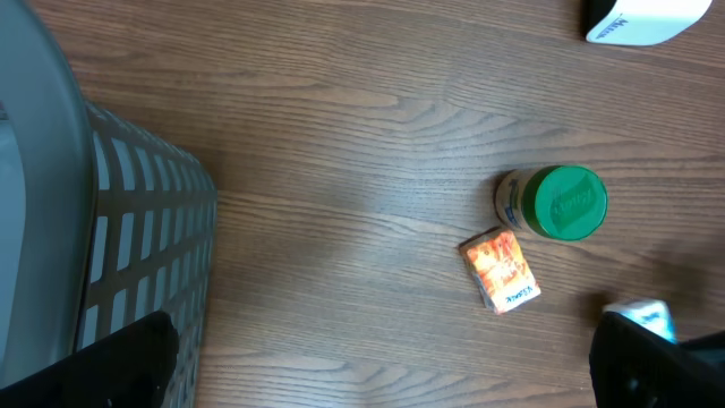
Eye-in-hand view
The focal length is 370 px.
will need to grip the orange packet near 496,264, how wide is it around 0.051m
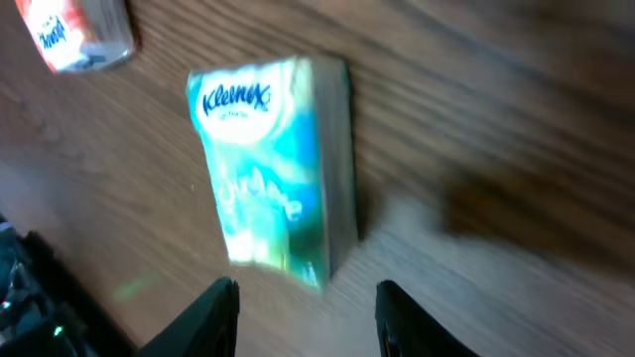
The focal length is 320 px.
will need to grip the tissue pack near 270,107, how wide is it around 0.048m
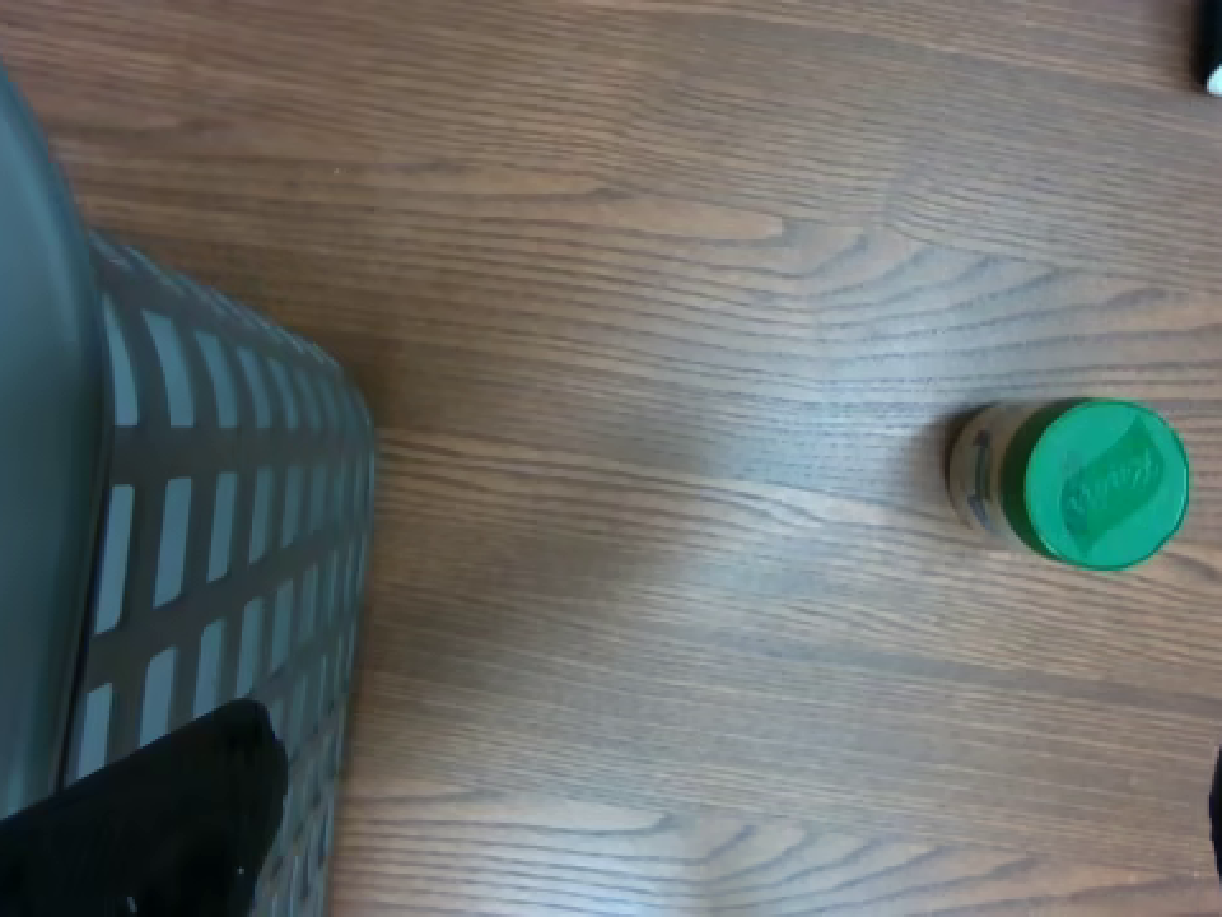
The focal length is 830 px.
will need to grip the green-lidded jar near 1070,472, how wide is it around 0.060m
